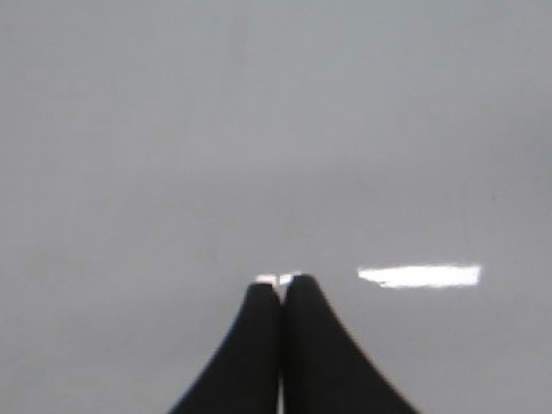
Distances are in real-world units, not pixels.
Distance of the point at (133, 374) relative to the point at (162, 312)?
I get 3.3 cm.
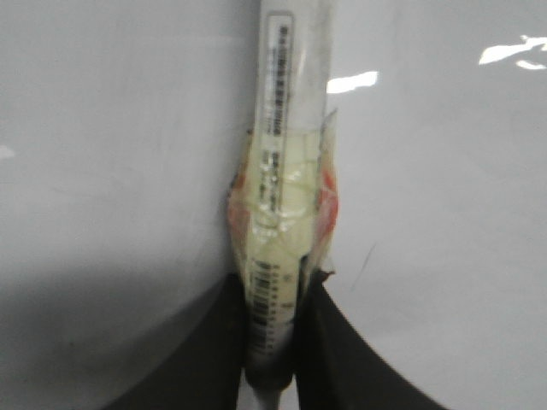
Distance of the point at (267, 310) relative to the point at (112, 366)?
I get 6.8 cm.
